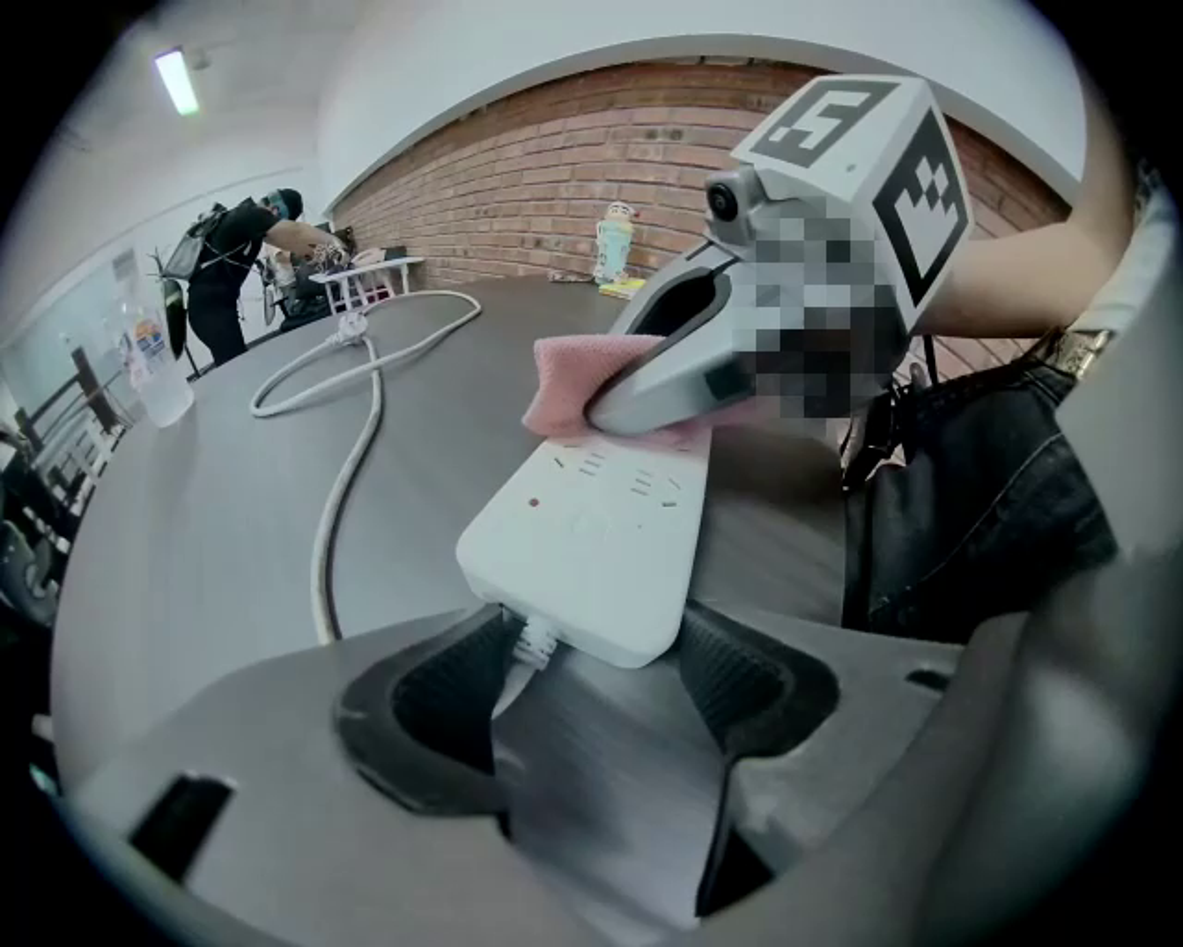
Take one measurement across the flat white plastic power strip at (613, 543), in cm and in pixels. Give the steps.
Real size ~ 8.6 cm
Edge pixels: (471, 520), (693, 557)
Size in the image = sqrt((693 - 471)**2 + (557 - 520)**2) = 225 px
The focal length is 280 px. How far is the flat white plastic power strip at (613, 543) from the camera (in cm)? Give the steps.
Distance = focal length * real size / size in the image = 280 * 8.6 / 225 = 10.7 cm
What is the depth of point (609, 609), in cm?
8.4
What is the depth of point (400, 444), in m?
0.167
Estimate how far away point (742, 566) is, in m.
0.131
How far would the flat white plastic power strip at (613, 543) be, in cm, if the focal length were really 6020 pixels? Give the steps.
Distance = focal length * real size / size in the image = 6020 * 8.6 / 225 = 230.1 cm
